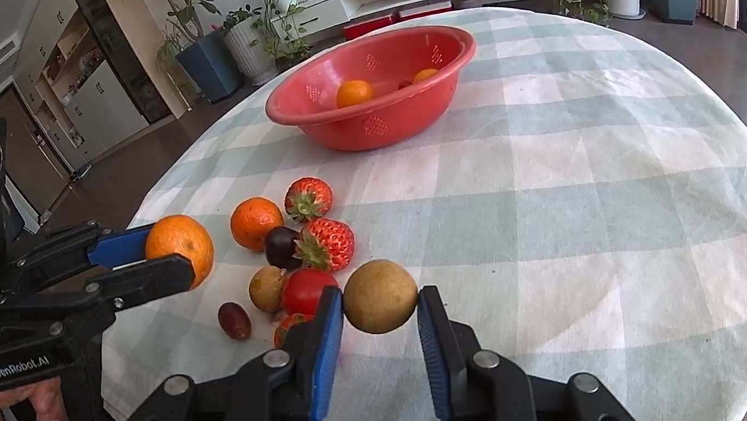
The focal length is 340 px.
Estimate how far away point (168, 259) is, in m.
0.13
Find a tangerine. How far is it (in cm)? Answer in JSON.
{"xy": [173, 234], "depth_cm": 14.0}
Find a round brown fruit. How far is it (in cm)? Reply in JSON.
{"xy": [378, 291], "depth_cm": 11.4}
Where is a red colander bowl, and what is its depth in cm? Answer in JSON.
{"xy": [388, 60], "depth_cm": 35.3}
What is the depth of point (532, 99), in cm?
26.1
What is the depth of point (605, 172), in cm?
18.1
